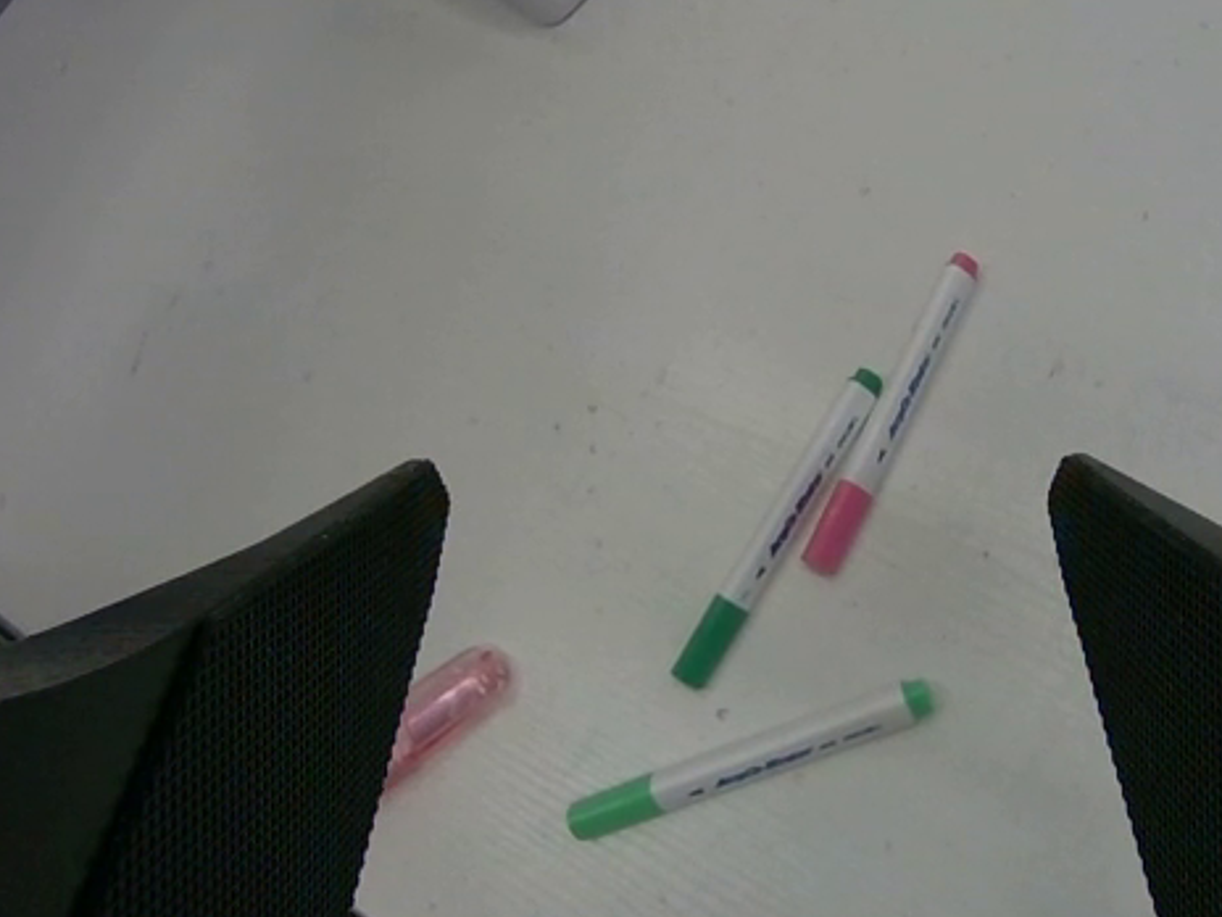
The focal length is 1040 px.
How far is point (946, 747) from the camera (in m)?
0.315
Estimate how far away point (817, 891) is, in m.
0.309
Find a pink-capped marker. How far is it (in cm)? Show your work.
Pixel: (854, 494)
Edge pixels: (817, 571), (967, 257)
Size in the image = √((967 − 817)² + (571 − 257)²) = 348 px
Real size ≈ 12.3 cm
Depth = focal length × real size ÷ size in the image = 1040 × 12.3 ÷ 348 = 36.8 cm
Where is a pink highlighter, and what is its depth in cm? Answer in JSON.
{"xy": [462, 691], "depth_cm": 35.6}
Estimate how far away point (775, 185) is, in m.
0.412
